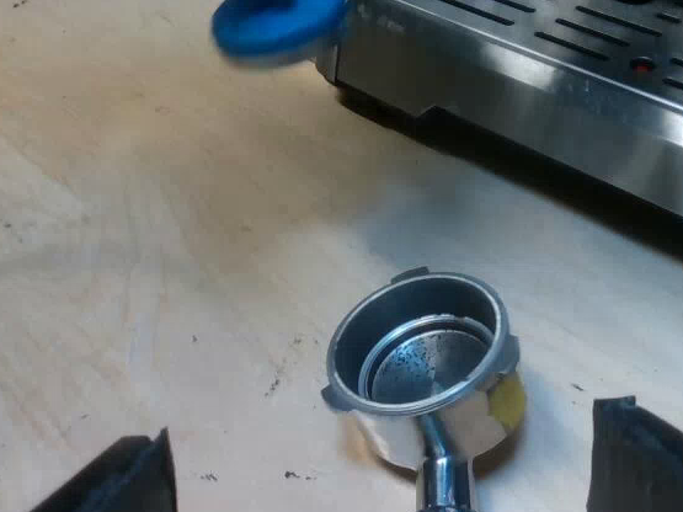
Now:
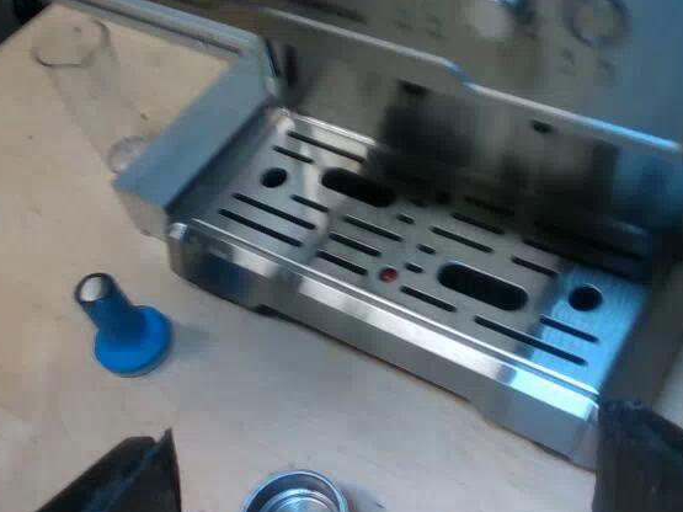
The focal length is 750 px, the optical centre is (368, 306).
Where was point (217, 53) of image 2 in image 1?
out of view
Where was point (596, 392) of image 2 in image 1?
out of view
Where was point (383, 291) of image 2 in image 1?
[634, 80]
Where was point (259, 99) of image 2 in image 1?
out of view
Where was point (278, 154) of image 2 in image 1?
out of view
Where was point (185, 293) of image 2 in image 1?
[325, 110]
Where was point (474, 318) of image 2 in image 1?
out of view
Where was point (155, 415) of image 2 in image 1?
[256, 225]
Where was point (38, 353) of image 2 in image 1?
[123, 141]
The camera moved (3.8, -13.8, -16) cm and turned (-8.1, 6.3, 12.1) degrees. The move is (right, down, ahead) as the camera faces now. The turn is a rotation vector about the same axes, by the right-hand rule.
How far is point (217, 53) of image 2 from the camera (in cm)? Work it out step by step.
Same point in image 1: out of view, so can't triangulate
Estimated depth ≈ 67.0 cm
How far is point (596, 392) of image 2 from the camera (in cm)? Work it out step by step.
Same point in image 1: out of view, so can't triangulate
Estimated depth ≈ 40.0 cm
